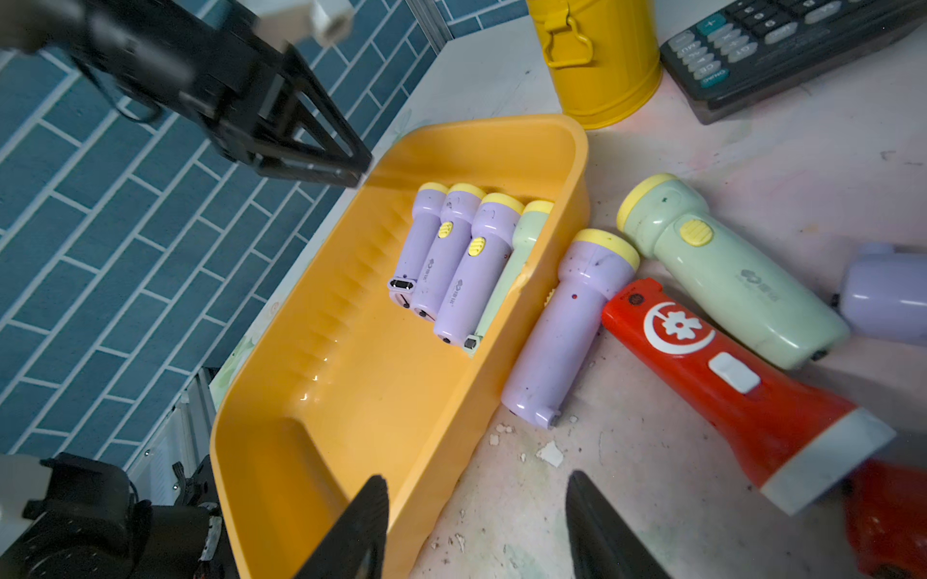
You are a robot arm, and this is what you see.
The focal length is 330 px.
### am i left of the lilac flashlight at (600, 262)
Yep

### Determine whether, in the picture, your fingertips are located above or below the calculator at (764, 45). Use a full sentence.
In the picture, the fingertips are below the calculator at (764, 45).

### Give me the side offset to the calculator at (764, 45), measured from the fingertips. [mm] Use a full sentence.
Compared with the fingertips, the calculator at (764, 45) sits off to the side by 209 mm to the right.

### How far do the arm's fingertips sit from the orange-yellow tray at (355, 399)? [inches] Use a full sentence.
The orange-yellow tray at (355, 399) sits 10.0 in from the gripper's fingertips.

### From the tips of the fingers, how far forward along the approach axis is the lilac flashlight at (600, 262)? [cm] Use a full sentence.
For the fingertips to be even with the lilac flashlight at (600, 262), the arm must advance 12.8 cm.

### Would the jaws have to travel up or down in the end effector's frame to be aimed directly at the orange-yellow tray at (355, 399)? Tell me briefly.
Go down.

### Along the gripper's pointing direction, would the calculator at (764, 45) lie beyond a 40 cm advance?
Nope

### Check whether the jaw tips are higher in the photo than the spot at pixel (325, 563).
Yep.

